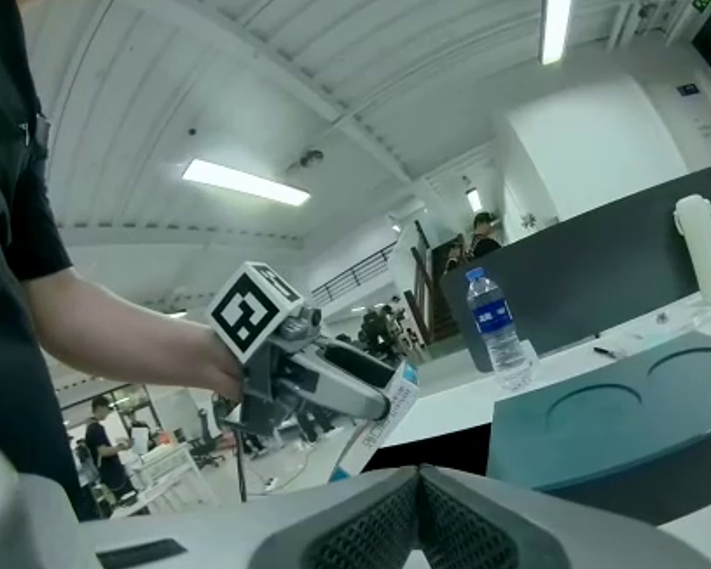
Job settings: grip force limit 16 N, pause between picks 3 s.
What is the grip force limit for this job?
The grip force limit is 16 N.
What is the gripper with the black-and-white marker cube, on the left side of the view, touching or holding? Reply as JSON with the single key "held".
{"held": "a flat white and blue packet or box"}
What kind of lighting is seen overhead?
Bright white ceiling tube lights
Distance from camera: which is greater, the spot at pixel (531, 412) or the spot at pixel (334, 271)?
Looks like the spot at pixel (334, 271).
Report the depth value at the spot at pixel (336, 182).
Looks like 326 centimeters.
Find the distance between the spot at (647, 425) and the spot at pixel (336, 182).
Around 346 centimeters.
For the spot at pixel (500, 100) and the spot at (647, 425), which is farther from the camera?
The spot at pixel (500, 100) is farther.
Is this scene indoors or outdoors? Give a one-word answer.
Indoors
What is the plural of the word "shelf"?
Shelves
